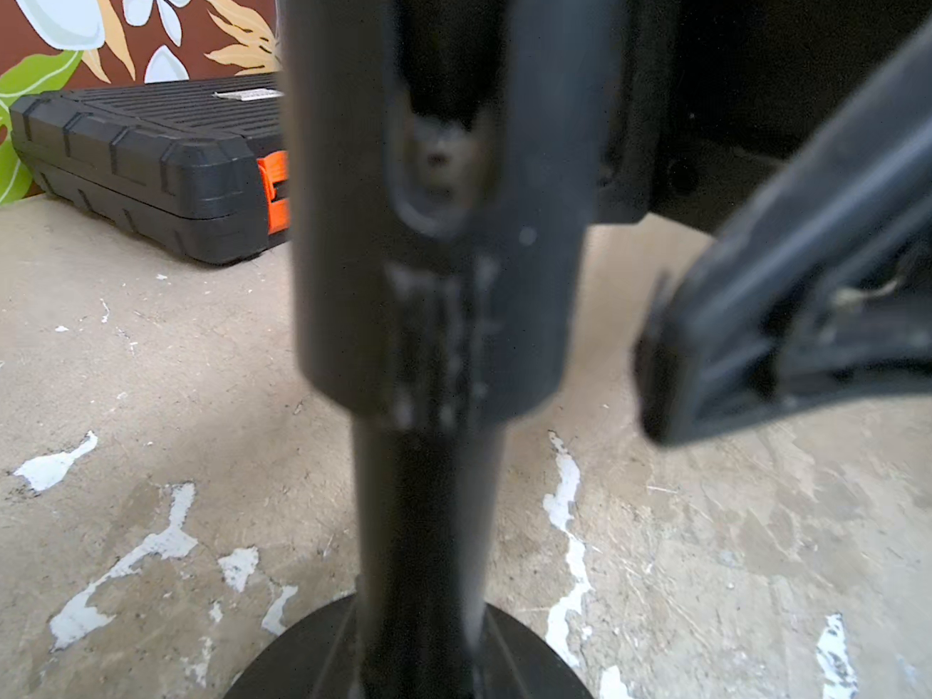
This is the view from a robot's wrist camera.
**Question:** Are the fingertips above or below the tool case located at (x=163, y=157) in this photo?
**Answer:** below

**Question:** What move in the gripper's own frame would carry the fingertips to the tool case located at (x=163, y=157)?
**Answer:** left by 16 cm, up by 6 cm, forward by 26 cm

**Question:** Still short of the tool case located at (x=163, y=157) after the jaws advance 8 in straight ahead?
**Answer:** yes

